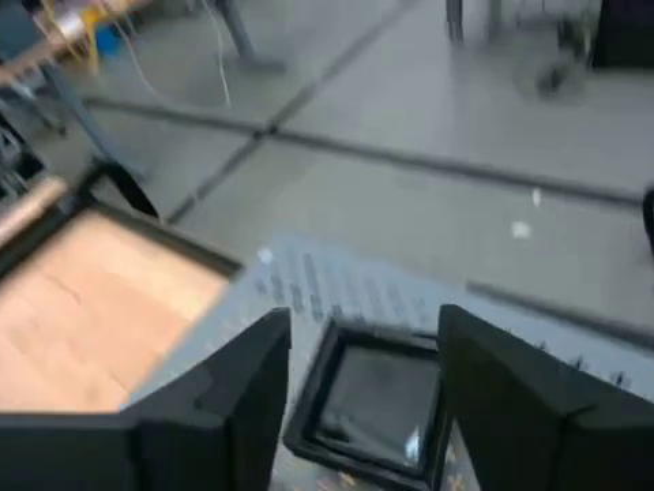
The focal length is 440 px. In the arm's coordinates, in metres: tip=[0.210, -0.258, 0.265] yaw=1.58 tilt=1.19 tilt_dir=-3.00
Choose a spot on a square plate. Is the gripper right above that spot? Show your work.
Square plate: pixel (379, 396)
Where the gripper would land: (413, 452)
Offset right in the image ≈ -0.011 m
Offset up in the image ≈ 0.024 m
Image right, in the arm's axes = (cos(yaw), sin(yaw)) = (cos(1.58), sin(1.58)) = (-0.009, 1.000)
Image up, in the arm's axes = (-sin(yaw), cos(yaw)) = (-1.000, -0.009)
Move = offset right * image right + offset up * image up = -0.011 * (-0.009, 1.000) + 0.024 * (-1.000, -0.009) = (-0.024, -0.011) m
Target = tip + move = (0.210, -0.258) + (-0.024, -0.011) = (0.186, -0.269) m
Distance to move = sqrt((-0.024)^2 + (-0.011)^2) = 0.026 m
Lined up (within 0.02 m)? 0.026 >= 0.02, so no
